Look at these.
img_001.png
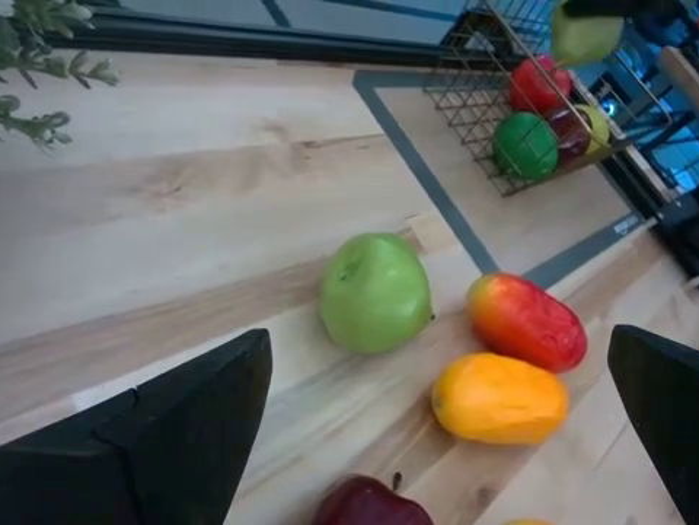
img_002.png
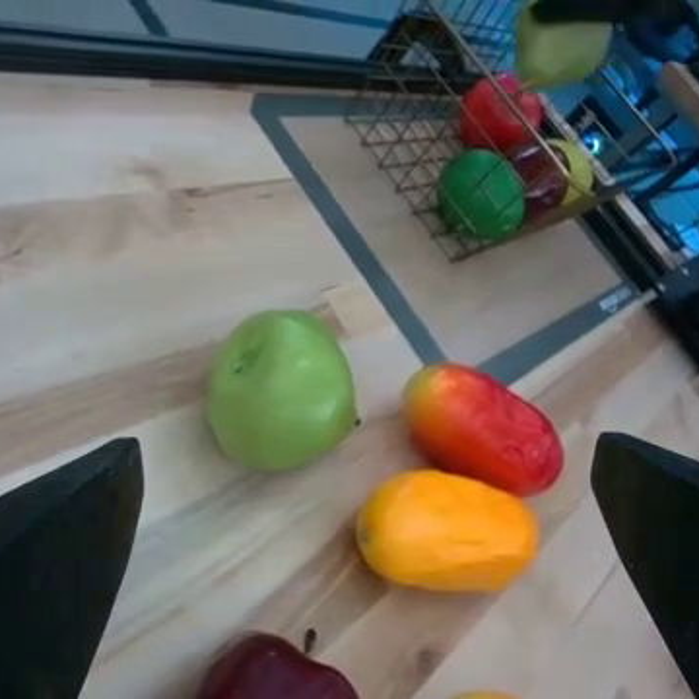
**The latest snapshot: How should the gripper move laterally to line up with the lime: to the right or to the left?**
right

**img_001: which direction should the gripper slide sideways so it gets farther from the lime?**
left

